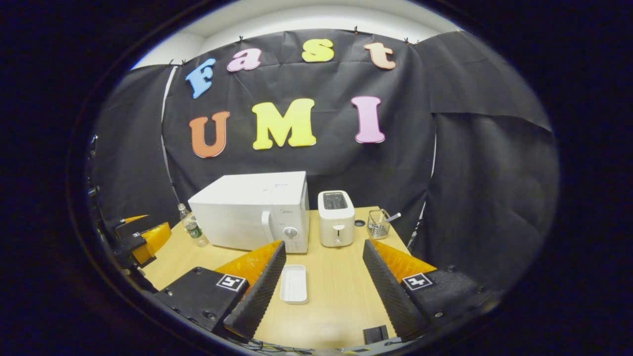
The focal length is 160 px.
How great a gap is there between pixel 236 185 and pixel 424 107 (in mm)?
1123

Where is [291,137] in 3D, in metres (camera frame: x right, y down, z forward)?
(-0.151, -0.275, 0.819)

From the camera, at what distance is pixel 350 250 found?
51.4cm

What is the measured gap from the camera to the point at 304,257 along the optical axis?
1.609ft

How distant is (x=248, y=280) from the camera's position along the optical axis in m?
0.073

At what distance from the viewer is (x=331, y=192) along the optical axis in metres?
0.671

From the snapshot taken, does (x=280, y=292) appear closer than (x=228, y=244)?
Yes

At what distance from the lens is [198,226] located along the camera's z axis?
485 mm

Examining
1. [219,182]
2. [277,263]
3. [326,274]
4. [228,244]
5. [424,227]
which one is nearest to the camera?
[277,263]

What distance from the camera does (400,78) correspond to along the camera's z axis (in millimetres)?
660

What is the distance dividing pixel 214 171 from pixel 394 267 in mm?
1005

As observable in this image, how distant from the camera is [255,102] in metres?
0.742

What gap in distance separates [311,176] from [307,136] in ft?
0.811

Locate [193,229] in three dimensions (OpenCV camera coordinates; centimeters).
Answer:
(-49.6, 21.6, 44.9)

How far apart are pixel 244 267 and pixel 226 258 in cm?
53.2

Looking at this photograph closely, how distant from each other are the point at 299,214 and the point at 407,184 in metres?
0.730

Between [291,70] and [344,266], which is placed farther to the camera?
[291,70]

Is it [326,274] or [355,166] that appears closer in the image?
[326,274]

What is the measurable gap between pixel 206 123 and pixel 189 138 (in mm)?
181

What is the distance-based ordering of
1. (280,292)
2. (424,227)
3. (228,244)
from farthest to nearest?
(424,227), (228,244), (280,292)

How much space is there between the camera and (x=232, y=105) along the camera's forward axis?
71.2 cm

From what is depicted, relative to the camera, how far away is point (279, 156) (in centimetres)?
84.5

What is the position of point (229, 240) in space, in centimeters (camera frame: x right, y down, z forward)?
(-32.7, 24.2, 47.3)
